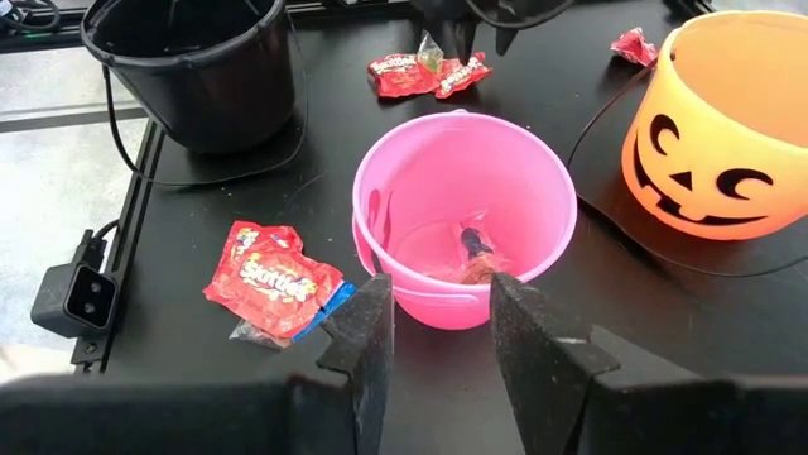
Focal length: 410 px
Q1. Is the pink bowl at (460, 212) positioned less than 400 mm from the arm's fingertips?
A1. Yes.

